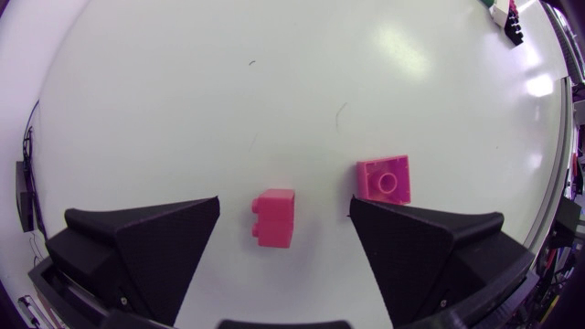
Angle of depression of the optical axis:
85 degrees
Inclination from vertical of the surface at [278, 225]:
90 degrees
